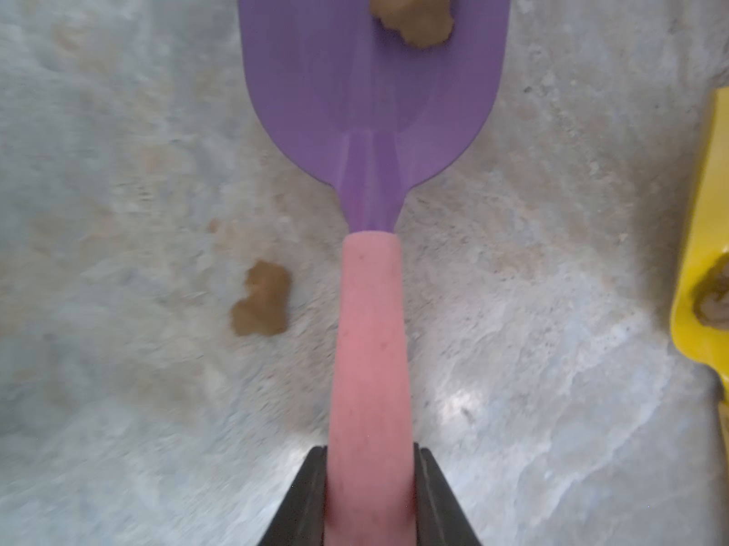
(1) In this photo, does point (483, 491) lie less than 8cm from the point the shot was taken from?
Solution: Nope
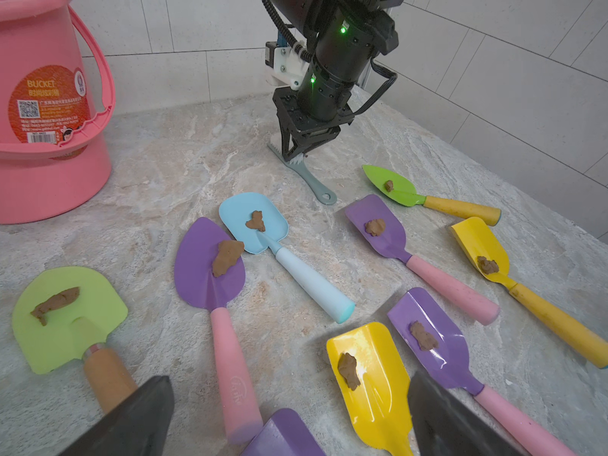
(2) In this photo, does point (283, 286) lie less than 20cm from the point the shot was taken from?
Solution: Nope
